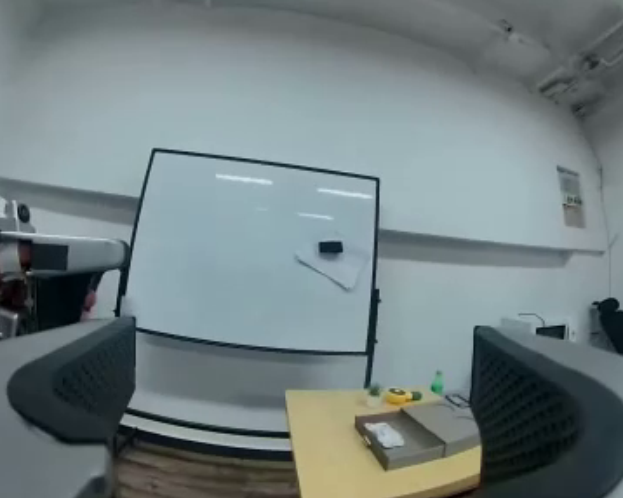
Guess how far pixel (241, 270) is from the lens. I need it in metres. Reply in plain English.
In camera coordinates, pixel (241, 270) has a depth of 1.193 m.
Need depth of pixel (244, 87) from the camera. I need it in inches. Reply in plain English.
From where the picture was taken, pixel (244, 87) is about 55.9 in away.
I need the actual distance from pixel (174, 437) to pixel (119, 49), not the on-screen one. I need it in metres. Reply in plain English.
Taking depth into account, pixel (174, 437) and pixel (119, 49) are 2.654 m apart.
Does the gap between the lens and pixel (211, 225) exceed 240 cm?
no
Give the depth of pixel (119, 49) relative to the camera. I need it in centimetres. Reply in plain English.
From where the picture was taken, pixel (119, 49) is about 128.7 cm away.
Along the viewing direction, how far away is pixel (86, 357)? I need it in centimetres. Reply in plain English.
Relative to the camera, pixel (86, 357) sits at a depth of 7.1 cm.
